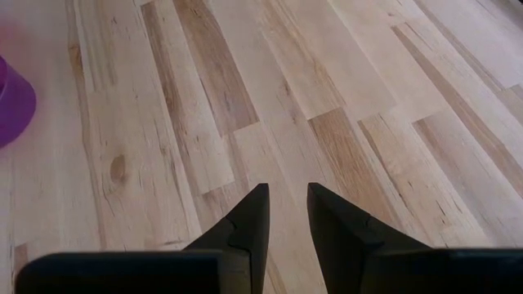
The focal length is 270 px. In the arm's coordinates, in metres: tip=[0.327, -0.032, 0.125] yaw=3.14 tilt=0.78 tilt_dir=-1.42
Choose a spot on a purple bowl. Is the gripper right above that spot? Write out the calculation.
Purple bowl: pixel (17, 92)
Where the gripper would land: (301, 230)
Offset right in the picture ≈ -0.303 m
Offset up in the picture ≈ 0.144 m
Picture right, in the arm's axes = (cos(yaw), sin(yaw)) = (cos(3.14), sin(3.14)) = (-1.000, 0.002)
Picture up, in the arm's axes = (-sin(yaw), cos(yaw)) = (-0.002, -1.000)
Move = offset right × picture right + offset up × picture up = -0.303 × (-1.000, 0.002) + 0.144 × (-0.002, -1.000) = (0.303, -0.145) m
Target = tip + move = (0.327, -0.032) + (0.303, -0.145) = (0.630, -0.177) m
Length of the move = √(0.303² + (-0.145)²) = 0.336 m
Lined up (within 0.02 m)? 0.336 ≥ 0.02, so no
